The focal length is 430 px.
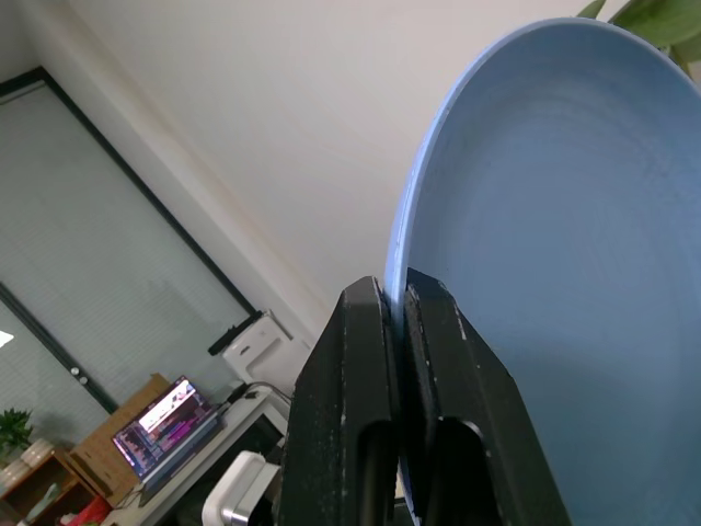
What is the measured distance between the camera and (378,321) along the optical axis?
74 mm

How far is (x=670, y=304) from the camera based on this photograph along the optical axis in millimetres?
165

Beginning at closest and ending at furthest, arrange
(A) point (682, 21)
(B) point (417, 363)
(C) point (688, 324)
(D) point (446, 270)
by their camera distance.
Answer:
(B) point (417, 363), (D) point (446, 270), (C) point (688, 324), (A) point (682, 21)

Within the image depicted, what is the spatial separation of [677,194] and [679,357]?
0.064m

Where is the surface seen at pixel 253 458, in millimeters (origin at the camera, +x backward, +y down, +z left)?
(-243, 110, 52)

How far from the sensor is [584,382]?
13.9 centimetres

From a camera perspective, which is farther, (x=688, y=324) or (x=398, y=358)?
(x=688, y=324)

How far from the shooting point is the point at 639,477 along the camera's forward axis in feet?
0.464

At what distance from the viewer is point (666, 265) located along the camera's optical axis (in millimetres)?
167

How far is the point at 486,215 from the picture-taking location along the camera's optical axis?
0.129 m

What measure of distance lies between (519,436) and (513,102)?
0.107 meters

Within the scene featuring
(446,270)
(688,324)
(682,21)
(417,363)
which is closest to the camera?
(417,363)

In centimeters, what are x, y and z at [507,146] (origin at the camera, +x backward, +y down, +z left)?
(-13.5, -3.7, -5.1)

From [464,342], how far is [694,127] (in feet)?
0.525

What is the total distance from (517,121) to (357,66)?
79.9 centimetres

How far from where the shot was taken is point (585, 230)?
0.494 feet

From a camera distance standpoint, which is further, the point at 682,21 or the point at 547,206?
the point at 682,21

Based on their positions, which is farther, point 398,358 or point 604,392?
point 604,392

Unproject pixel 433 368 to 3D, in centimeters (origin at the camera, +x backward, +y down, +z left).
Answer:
(-6.6, 1.6, -1.3)

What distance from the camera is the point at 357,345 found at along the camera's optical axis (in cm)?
7.0

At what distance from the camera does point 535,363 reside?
0.130 meters

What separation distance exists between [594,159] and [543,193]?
0.031 meters
